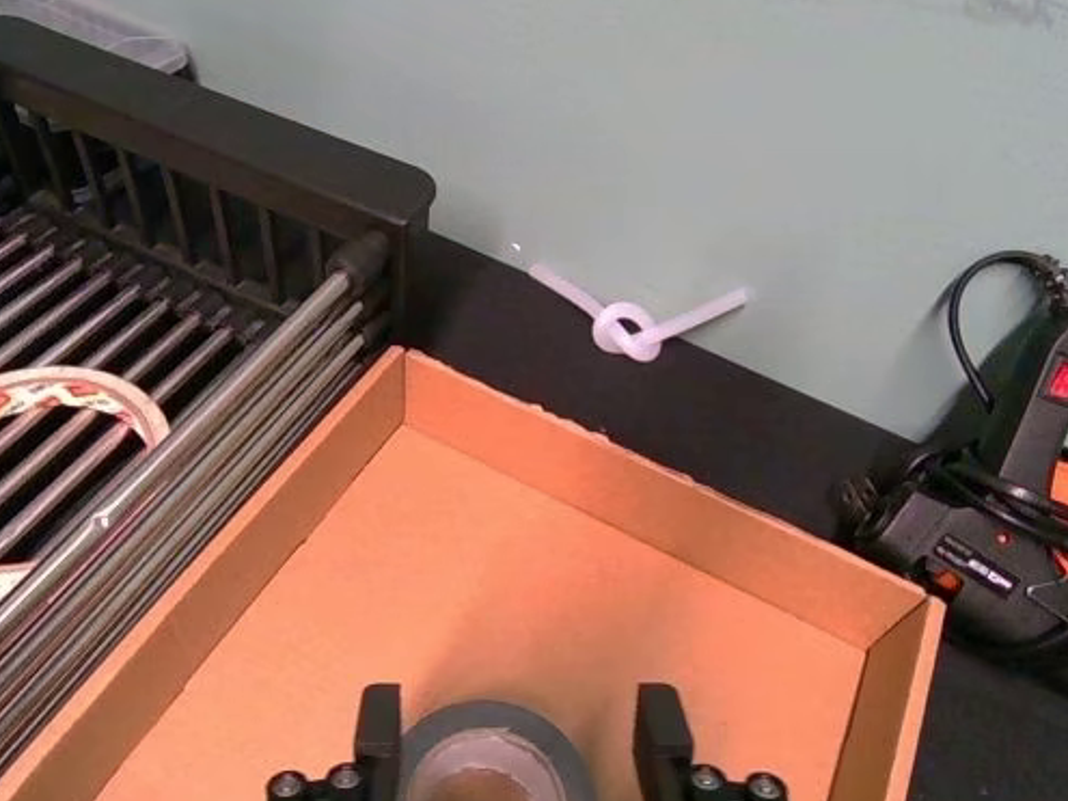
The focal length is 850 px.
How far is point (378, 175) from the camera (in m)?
0.289
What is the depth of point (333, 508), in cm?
30.7
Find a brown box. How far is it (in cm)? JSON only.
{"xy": [454, 545], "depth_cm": 30.2}
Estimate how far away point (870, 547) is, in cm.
28.4
